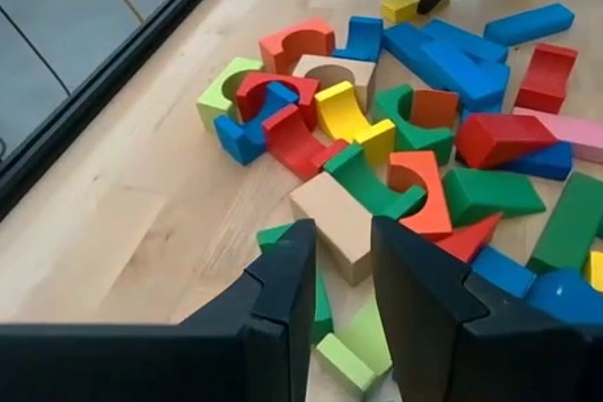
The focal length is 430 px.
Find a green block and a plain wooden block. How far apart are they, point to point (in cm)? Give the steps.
Green block: pixel (560, 251), depth ≈ 23.6 cm
Plain wooden block: pixel (323, 204), depth ≈ 25.3 cm
Difference in the image plane ≈ 13.4 cm
Depth difference = 25.3 − 23.6 = 1.7 cm
Total distance = √(difference in the image plane² + depth difference²) = √(13.4² + 1.7²) = 13.5 cm
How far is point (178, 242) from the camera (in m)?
0.28
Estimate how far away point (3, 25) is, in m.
2.30
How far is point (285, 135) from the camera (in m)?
0.31
